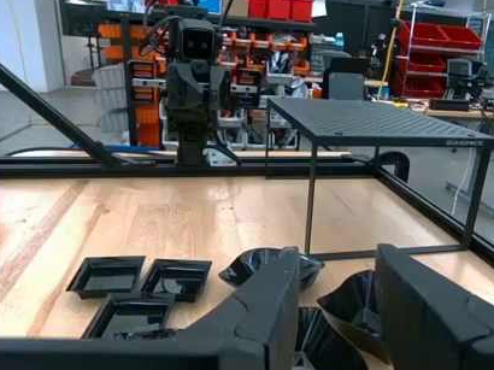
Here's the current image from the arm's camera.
Give me the side offset to the square plate @ [131, 316], measured from the fingertips. Give it in inches. 6.3 in to the left
Give me the side offset to the small glossy black plate @ [107, 275], measured from the fingertips. Give it in inches. 8.2 in to the left
